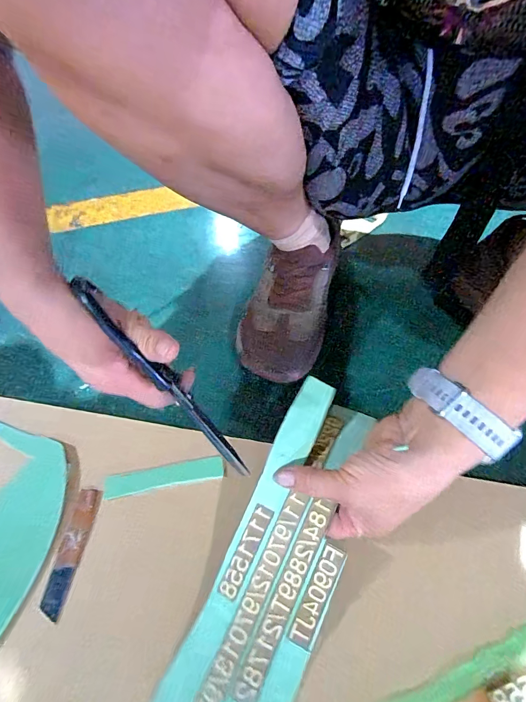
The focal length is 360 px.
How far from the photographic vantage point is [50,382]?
0.41 metres

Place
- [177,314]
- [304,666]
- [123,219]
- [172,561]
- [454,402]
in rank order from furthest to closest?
[123,219] > [177,314] > [172,561] > [304,666] > [454,402]

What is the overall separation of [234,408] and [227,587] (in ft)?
0.57

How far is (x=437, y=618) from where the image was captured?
0.841ft

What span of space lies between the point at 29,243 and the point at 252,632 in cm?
32.2

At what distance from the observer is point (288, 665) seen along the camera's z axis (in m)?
0.24

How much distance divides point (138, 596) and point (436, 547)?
9.36 inches

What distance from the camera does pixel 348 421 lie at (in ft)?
1.01

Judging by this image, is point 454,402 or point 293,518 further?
point 293,518

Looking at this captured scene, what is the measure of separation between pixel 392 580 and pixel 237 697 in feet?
0.43

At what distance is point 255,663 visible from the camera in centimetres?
23.8

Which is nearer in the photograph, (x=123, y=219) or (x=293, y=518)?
(x=293, y=518)

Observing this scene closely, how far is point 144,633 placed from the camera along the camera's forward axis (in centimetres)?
26.0

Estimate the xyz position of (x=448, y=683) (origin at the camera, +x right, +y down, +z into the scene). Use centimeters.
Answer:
(12.2, 21.8, 23.4)

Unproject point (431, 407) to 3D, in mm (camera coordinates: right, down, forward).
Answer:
(109, 37, 229)

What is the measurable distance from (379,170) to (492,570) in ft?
1.11

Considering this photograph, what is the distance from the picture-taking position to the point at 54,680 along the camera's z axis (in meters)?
0.24

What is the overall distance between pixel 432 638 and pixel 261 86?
0.36 m

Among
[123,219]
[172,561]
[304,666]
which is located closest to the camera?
[304,666]

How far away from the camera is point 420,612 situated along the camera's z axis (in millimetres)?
259

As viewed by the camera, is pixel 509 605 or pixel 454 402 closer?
pixel 454 402

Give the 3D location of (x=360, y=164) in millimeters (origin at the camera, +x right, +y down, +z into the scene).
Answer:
(81, -155, 296)

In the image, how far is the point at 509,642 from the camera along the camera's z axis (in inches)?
9.65
